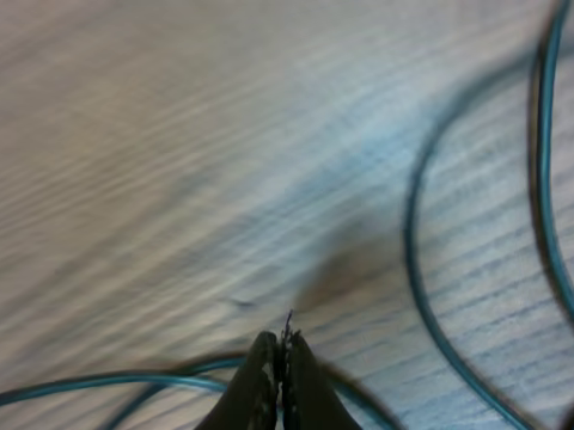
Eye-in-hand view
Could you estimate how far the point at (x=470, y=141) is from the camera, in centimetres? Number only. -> 14.1
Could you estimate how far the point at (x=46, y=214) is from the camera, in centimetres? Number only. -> 17.5
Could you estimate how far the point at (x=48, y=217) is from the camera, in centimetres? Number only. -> 17.4
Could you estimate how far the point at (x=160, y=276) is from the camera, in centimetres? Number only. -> 16.2
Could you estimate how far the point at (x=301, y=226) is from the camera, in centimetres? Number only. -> 15.1
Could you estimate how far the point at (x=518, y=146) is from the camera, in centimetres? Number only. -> 13.8
